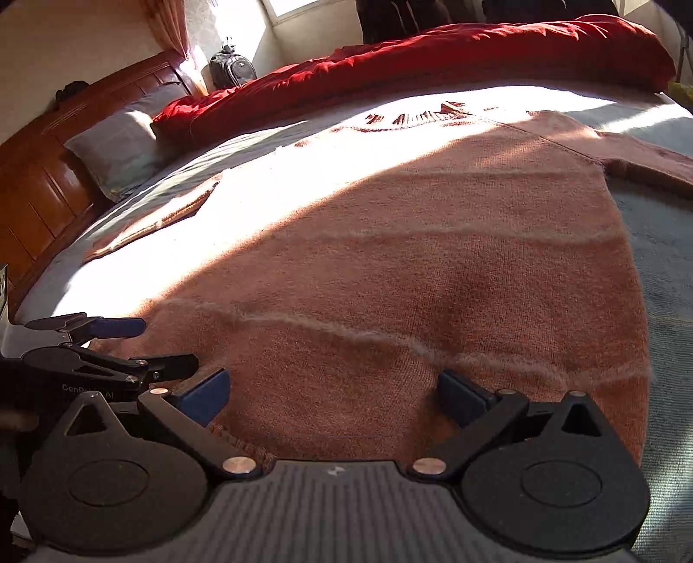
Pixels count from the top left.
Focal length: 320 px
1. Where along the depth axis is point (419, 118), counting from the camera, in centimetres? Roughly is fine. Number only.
41
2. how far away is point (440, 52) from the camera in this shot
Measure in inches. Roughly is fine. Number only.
22
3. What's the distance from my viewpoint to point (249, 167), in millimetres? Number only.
519
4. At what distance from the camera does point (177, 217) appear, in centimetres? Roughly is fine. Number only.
46
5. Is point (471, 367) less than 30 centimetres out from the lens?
Yes.
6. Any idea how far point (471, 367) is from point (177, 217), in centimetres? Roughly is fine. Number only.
48
